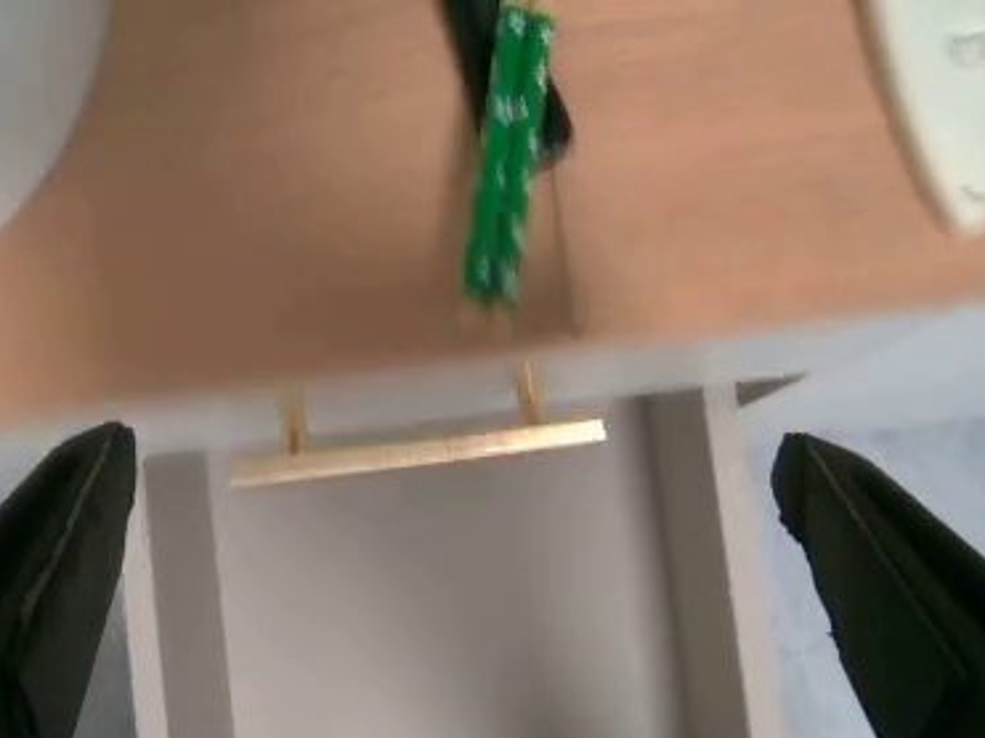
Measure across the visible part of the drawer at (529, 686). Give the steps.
Real size ≈ 32.8 cm
Opposite edges: (139, 732), (775, 658)
Size in pixels = sqrt((775 - 139)^2 + (732 - 658)^2) = 640 px
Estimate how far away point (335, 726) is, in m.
0.613
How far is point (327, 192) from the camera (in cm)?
20.9
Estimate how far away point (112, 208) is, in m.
0.211
